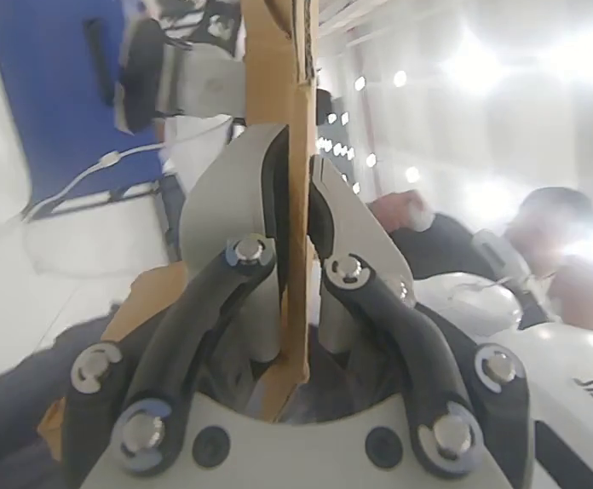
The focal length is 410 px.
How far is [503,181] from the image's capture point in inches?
214.68

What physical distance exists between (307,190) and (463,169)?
21.311 ft

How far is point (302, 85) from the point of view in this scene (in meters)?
0.108

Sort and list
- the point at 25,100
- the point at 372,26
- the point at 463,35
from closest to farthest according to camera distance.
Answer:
1. the point at 25,100
2. the point at 463,35
3. the point at 372,26

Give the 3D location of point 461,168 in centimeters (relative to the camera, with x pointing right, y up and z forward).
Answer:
(249.9, 113.2, 602.6)

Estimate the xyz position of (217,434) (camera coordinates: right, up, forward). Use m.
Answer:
(-0.012, -0.030, 0.070)

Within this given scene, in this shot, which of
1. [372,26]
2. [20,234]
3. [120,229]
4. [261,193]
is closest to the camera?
[261,193]

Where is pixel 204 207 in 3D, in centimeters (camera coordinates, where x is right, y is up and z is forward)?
(-2.4, 1.0, 10.8)

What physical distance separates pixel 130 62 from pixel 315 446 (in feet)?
0.644

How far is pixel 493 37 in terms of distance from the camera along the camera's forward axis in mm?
4970

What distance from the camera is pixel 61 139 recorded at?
61.6 centimetres

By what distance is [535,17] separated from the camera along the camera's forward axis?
440.5 centimetres

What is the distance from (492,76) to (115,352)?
6143mm

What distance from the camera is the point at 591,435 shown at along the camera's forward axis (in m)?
0.290

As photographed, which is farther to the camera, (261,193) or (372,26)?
(372,26)

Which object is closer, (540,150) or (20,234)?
(20,234)

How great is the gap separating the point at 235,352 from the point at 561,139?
18.430ft

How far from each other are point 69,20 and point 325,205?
2.211 feet

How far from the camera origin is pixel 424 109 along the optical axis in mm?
6358

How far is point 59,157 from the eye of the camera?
2.049ft

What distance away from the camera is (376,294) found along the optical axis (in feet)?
0.280

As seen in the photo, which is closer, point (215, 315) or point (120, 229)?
point (215, 315)

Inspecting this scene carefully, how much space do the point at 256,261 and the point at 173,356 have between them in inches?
1.00
